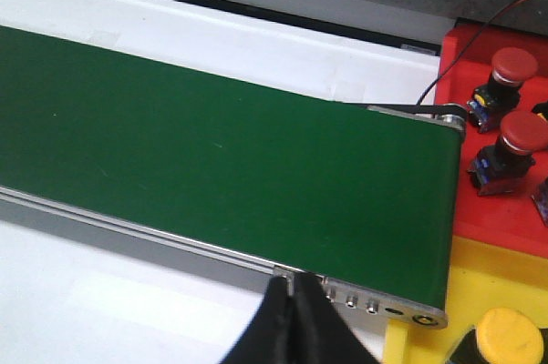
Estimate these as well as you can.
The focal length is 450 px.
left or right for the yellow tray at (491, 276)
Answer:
Right
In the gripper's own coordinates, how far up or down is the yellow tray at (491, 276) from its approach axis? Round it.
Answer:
Down by 12 cm
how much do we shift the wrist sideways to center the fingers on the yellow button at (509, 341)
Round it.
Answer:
Right by 12 cm
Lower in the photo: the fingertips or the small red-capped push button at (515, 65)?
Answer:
The fingertips
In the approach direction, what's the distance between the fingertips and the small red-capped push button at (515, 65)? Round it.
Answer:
30 cm
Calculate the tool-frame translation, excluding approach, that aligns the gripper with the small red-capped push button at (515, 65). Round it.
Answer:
Right by 19 cm / up by 3 cm
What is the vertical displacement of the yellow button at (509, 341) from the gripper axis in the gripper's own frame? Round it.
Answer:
Down by 10 cm
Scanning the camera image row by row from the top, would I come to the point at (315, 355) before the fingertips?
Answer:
No
